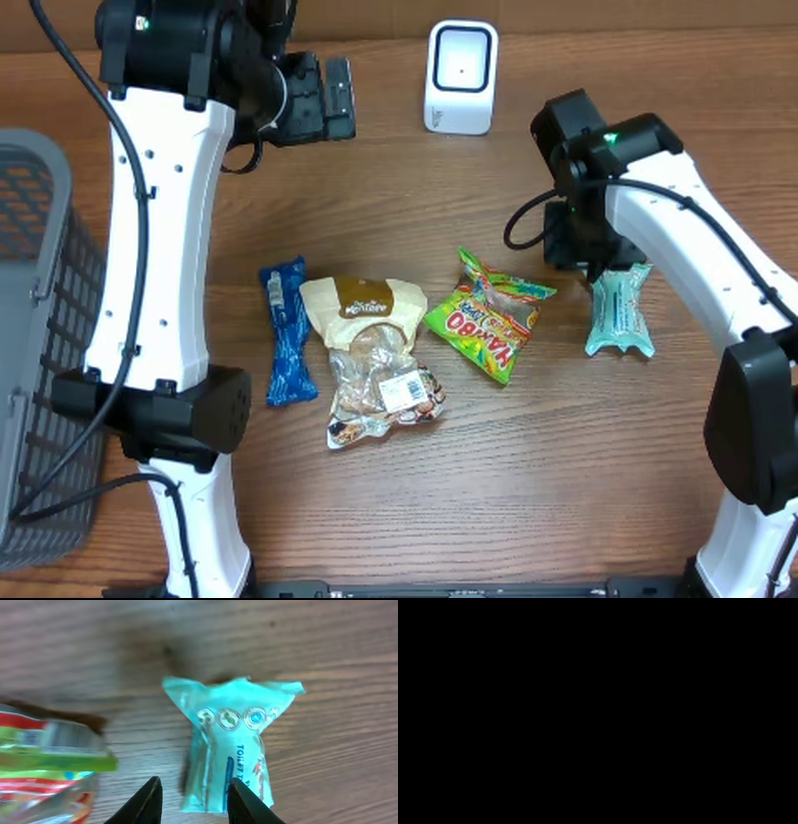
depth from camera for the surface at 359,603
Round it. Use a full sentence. The distance from the camera to the surface at 359,603 comes out to 17cm.
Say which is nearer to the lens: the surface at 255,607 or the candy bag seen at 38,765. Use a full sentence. In this photo, of the surface at 255,607 and the candy bag seen at 38,765, the one closer to the camera is the candy bag seen at 38,765.
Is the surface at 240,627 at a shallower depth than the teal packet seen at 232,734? nope
